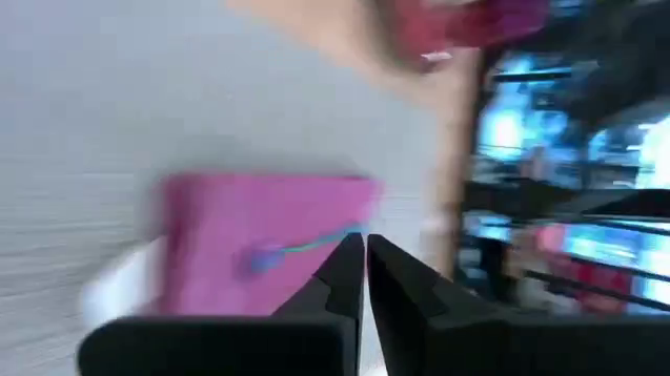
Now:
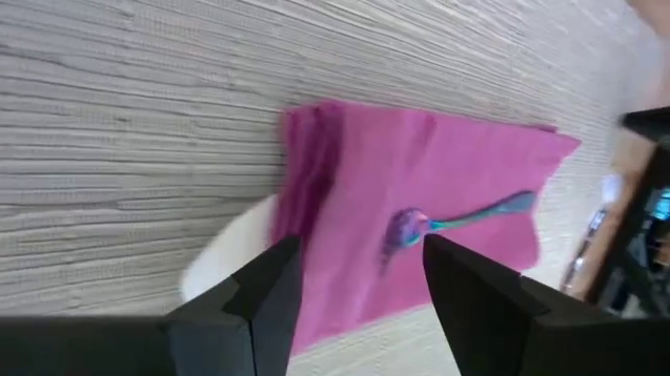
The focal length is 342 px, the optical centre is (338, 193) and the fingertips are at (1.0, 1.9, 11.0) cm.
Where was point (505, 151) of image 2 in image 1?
[325, 197]
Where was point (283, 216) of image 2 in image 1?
[170, 257]
